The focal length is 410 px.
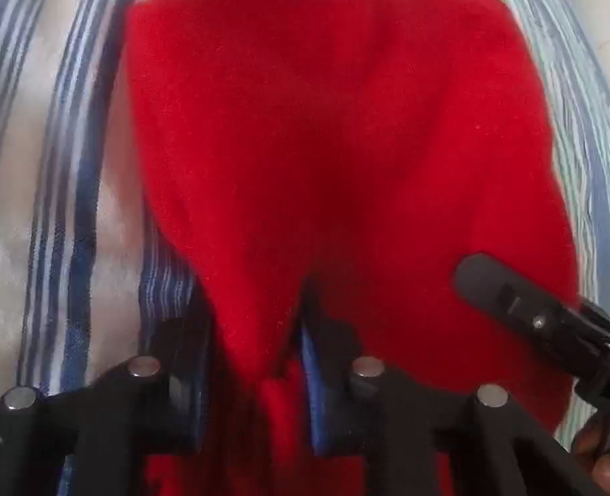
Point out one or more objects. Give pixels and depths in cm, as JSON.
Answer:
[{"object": "folded red fleece garment", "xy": [338, 156], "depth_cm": 12.5}]

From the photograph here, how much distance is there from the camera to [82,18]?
3.87 inches

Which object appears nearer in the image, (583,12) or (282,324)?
(282,324)

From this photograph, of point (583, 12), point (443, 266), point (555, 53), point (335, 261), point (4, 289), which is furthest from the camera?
point (583, 12)

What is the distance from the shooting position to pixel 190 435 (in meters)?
0.072

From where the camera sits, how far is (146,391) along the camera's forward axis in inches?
2.85

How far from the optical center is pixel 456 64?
161 mm

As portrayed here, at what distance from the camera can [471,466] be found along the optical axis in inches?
2.60

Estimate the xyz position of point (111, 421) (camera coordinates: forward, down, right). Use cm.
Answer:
(6.2, 3.2, -3.2)

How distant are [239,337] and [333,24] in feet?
0.356

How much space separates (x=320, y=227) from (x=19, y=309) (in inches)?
3.34

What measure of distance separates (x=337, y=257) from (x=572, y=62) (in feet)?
1.584

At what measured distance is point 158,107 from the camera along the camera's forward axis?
3.80 inches

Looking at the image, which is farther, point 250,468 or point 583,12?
point 583,12

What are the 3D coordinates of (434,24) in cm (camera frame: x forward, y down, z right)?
(15.8, -9.7, 6.2)

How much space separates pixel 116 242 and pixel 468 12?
190mm

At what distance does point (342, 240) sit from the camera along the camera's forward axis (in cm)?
12.7

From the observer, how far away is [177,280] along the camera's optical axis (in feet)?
0.350
